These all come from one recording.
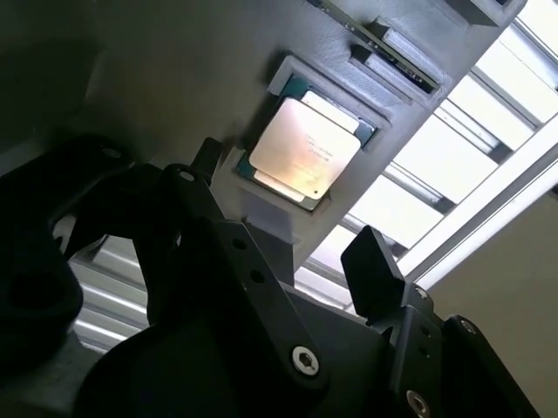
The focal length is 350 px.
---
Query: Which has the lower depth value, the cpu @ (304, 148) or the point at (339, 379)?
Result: the point at (339, 379)
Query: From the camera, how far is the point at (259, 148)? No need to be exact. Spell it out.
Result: sixteen centimetres
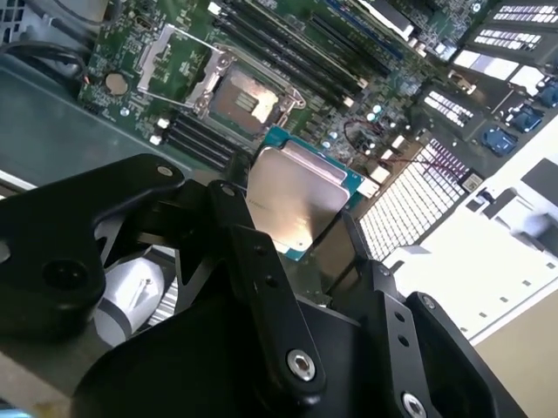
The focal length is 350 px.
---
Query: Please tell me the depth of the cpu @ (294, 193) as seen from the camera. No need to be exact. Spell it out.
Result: fourteen centimetres
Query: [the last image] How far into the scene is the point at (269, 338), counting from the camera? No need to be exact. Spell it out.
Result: six centimetres
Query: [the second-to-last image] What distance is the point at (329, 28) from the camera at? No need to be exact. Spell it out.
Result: fifteen centimetres
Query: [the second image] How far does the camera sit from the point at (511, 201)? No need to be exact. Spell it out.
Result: thirty-eight centimetres
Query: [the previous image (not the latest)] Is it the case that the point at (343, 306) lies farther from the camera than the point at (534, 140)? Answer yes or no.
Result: yes
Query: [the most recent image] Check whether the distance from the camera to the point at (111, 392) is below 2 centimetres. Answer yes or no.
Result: no
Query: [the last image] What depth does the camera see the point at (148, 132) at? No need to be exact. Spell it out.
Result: thirty-six centimetres
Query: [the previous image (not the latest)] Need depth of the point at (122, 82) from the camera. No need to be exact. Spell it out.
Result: sixteen centimetres
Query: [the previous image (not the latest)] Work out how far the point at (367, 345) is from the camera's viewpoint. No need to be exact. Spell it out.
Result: nine centimetres
